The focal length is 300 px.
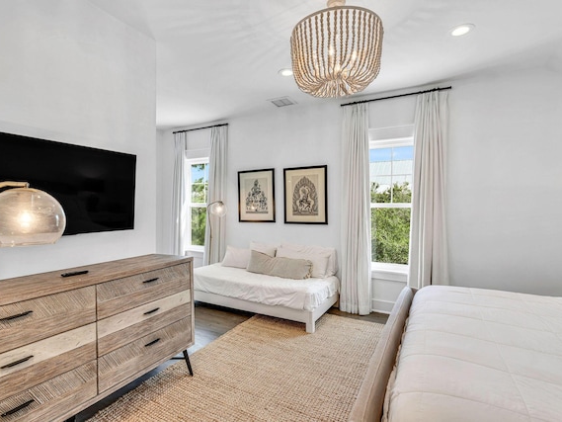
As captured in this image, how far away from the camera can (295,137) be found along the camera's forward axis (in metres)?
4.41

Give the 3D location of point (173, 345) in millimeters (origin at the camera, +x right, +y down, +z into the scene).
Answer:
(-836, 1041, 2296)

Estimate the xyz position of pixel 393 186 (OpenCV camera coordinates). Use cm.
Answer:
(148, -33, 398)

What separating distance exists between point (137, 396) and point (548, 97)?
4662mm

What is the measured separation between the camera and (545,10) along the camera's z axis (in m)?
2.25

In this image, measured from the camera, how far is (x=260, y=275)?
401 centimetres

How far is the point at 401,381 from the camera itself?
4.39 feet

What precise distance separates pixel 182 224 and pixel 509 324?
4.79 metres

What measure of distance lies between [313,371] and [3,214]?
7.79 ft

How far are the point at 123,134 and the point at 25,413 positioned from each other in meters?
1.88

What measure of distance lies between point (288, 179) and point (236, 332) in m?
2.23

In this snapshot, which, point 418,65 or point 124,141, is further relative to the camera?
point 418,65

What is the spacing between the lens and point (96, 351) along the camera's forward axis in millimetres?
1783

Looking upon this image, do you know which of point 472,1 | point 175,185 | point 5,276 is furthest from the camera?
point 175,185

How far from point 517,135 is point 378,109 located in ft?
4.92

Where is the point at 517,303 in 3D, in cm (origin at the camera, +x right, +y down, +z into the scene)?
(171, 67, 221)

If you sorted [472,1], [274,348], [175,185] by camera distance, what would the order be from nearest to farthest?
[472,1] < [274,348] < [175,185]

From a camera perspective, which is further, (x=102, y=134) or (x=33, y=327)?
(x=102, y=134)

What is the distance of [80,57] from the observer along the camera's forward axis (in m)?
2.09

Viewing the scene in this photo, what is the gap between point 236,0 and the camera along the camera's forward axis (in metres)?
2.10

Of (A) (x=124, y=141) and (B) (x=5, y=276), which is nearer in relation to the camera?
(B) (x=5, y=276)

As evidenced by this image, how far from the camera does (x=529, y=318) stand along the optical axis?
195 cm

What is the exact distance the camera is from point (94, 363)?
1.77 metres
